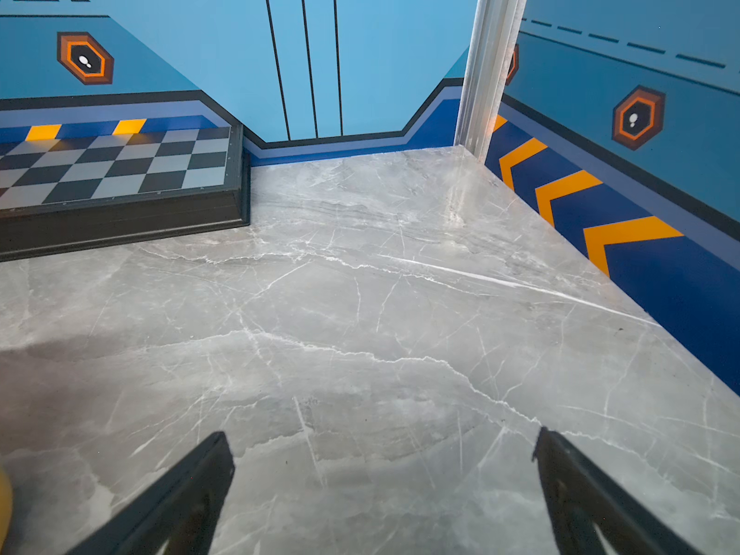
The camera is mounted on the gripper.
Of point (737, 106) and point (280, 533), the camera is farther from point (737, 106).
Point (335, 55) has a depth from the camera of 0.386 metres.
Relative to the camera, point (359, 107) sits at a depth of 0.430 metres.
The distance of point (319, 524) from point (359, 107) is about 0.431 metres.
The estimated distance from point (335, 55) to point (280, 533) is 0.438 metres.
